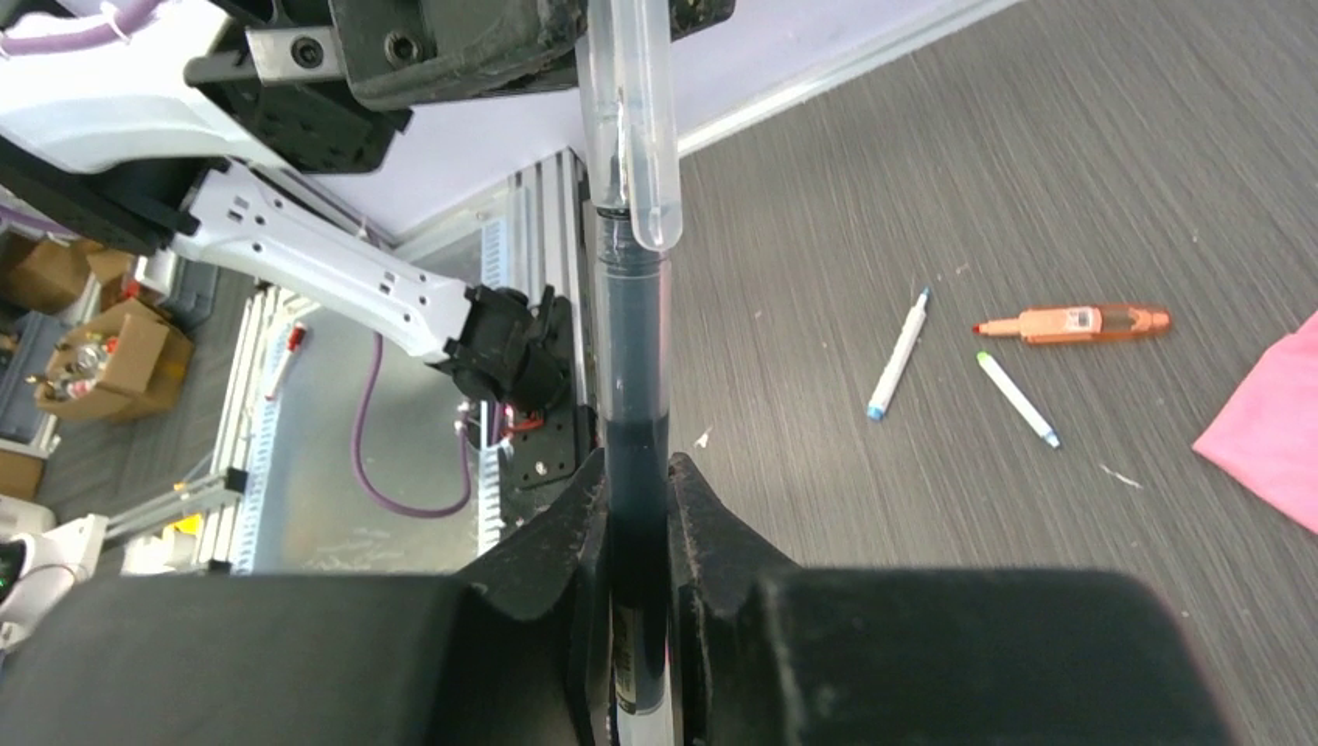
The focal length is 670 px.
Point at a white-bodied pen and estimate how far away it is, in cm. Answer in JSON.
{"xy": [894, 369], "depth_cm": 51.1}
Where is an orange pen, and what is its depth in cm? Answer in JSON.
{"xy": [1063, 325], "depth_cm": 45.8}
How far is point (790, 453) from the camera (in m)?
0.531
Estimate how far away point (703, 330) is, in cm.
61.6
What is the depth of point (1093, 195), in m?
0.497
